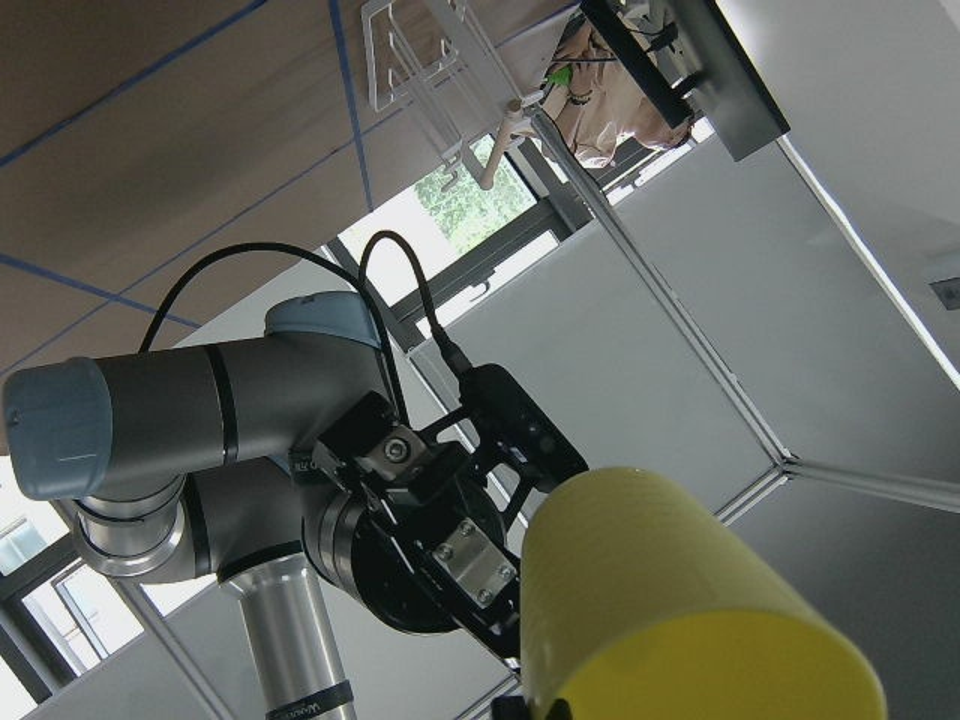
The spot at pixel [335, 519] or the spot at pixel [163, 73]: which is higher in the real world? spot at pixel [335, 519]
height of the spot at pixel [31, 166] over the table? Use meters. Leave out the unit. 0.000
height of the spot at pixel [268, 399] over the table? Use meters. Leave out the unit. 0.285
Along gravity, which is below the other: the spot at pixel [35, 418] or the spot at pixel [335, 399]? spot at pixel [35, 418]
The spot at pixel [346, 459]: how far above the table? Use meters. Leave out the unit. 0.342
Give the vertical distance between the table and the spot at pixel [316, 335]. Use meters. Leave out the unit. 0.266
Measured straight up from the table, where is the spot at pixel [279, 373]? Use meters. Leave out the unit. 0.274
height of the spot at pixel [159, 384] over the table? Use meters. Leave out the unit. 0.243
